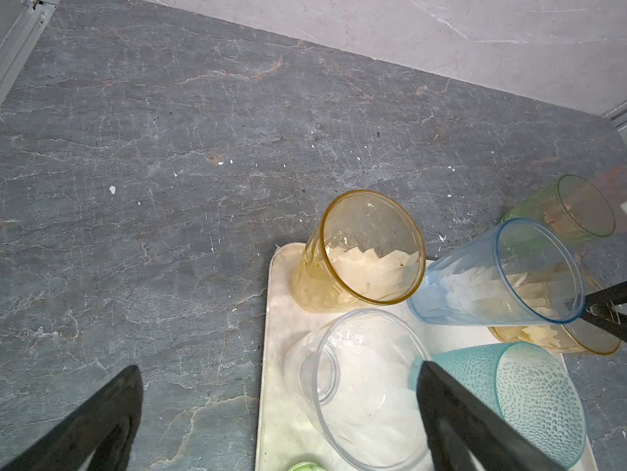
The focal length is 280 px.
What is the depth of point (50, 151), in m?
0.33
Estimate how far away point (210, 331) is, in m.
0.29
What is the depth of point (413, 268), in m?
0.21
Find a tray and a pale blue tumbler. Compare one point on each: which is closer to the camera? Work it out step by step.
Tray: pixel (291, 441), depth ≈ 26.6 cm
Pale blue tumbler: pixel (500, 288), depth ≈ 22.2 cm
Comparison: 22.2 < 26.6
Closer: pale blue tumbler
